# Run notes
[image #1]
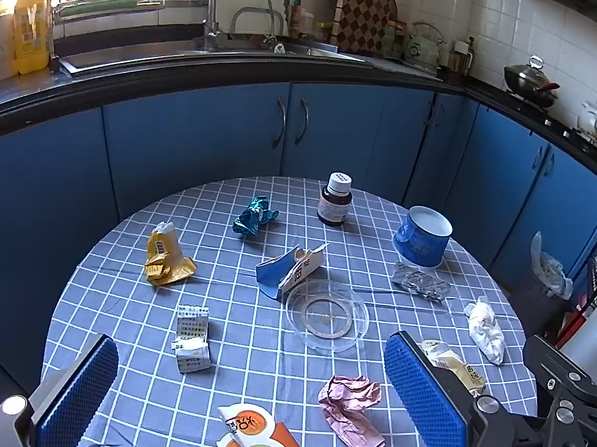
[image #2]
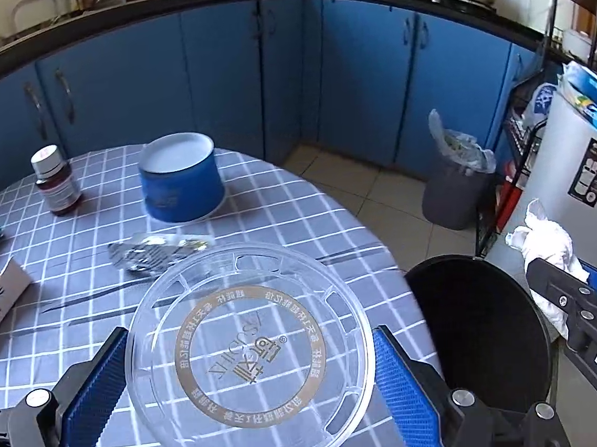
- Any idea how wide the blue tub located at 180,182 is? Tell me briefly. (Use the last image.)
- To grasp the blue tub located at 180,182, the gripper must open about 0.070 m.
